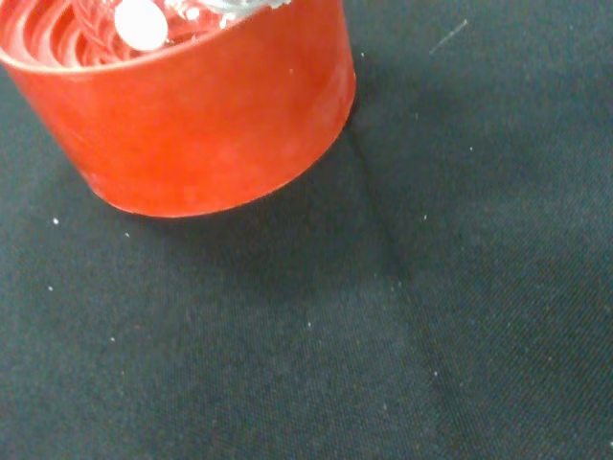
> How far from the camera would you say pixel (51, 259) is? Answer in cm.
16.3
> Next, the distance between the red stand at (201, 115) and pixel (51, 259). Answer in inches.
2.5
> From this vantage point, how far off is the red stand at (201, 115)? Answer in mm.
138
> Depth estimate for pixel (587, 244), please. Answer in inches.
5.1
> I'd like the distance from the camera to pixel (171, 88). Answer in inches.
5.2
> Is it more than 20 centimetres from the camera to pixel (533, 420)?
No.
